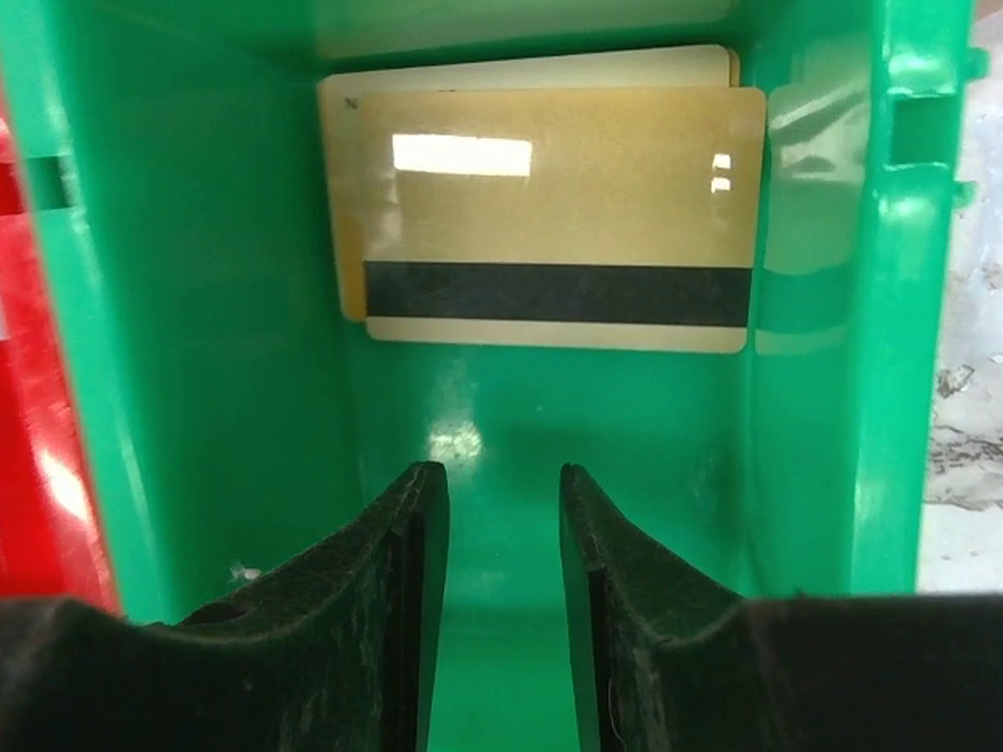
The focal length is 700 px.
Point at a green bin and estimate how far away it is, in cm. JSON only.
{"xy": [258, 414], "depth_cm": 13.6}
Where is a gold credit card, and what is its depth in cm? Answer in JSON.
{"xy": [689, 65], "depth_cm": 13.8}
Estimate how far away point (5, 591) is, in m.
0.212
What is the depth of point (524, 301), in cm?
15.5
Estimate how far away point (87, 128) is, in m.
0.094
